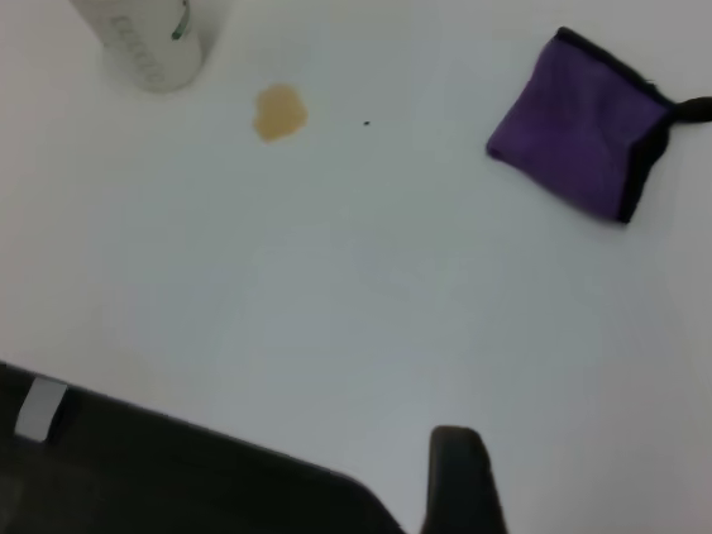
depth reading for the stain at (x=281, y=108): 22 inches
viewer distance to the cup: 19 inches
